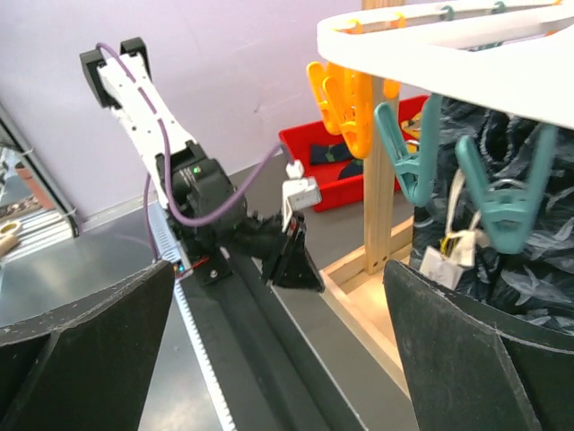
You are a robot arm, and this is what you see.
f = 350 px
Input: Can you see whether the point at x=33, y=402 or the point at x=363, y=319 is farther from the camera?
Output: the point at x=363, y=319
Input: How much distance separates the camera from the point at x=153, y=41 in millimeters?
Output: 775 mm
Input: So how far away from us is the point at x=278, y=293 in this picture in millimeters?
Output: 651 mm
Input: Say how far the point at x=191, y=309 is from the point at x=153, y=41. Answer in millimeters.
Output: 587 mm
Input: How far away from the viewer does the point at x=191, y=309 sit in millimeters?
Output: 645 mm
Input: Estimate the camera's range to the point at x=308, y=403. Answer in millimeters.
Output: 494 mm
